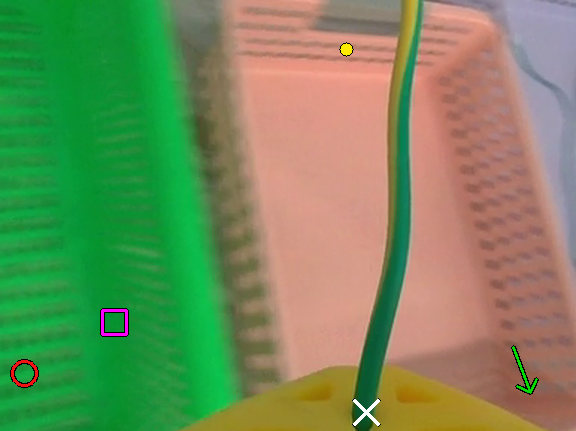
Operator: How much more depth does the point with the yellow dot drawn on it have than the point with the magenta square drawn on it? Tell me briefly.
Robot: The point with the yellow dot drawn on it is 8.6 cm farther back.
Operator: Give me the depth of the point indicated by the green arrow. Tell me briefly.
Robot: 40.3 cm from the camera.
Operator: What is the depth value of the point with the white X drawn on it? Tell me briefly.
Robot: Maybe 7.4 cm.
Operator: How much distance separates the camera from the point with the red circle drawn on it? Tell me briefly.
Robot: Roughly 31.0 cm.
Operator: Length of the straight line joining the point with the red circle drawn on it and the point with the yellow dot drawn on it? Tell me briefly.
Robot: I'd say 27.6 cm.
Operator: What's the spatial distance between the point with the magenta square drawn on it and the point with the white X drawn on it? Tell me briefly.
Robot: That's roughly 26.5 cm.
